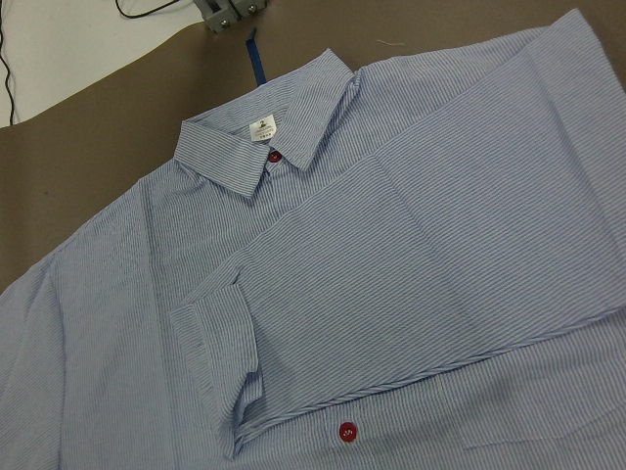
Is the surface at 569,104 nearer the camera than the surface at 18,426, or is it the reverse? -> The surface at 569,104.
Is the surface at 306,156 nearer the camera than the surface at 138,63, or is it the reverse? -> The surface at 306,156.
Is the surface at 414,386 nearer the camera than the surface at 138,56, or is it the reverse? -> The surface at 414,386.
I need to know: is the surface at 459,20 over 1000 millimetres from the camera? -> No.
Quick check: how far is the surface at 18,426 from the surface at 569,104 (mm)? No need to be exact. Spell it out. -> Five hundred fifty-five millimetres.
The surface at 306,156 from the surface at 414,386, distance (mm)? No need to be exact. Spell it out. -> Two hundred seven millimetres.
Between the surface at 459,20 and the surface at 138,56, what's the distance (mm)? No need to be exact. Spell it out. -> Four hundred ninety-one millimetres.
